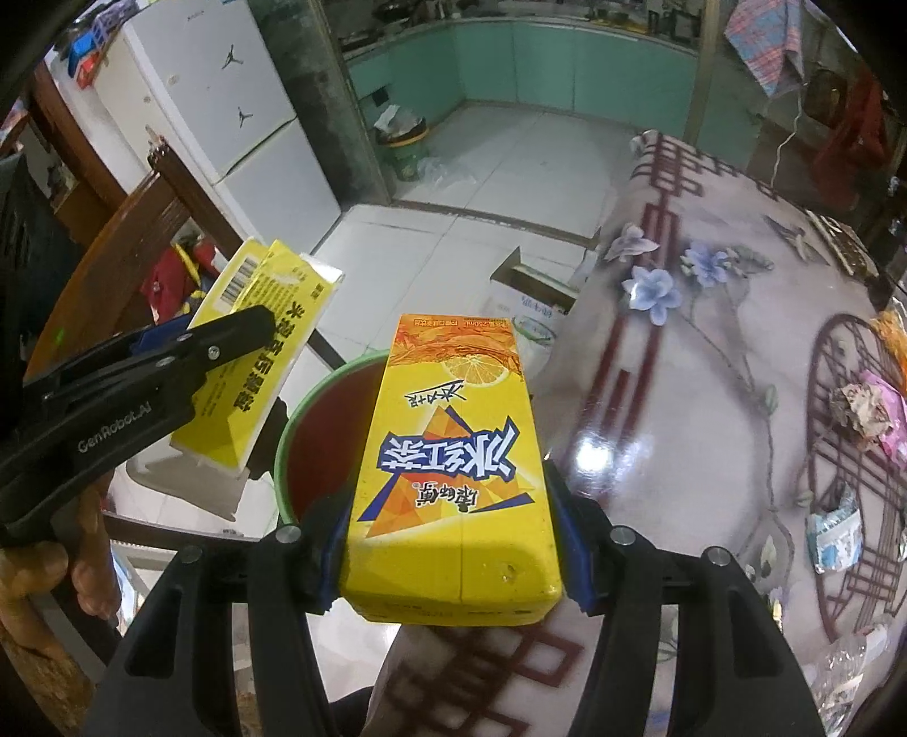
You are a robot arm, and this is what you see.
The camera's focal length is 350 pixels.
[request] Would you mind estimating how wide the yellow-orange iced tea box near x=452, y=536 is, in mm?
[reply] About 54mm across.
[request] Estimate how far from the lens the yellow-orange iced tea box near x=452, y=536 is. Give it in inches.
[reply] I'd estimate 3.3in.
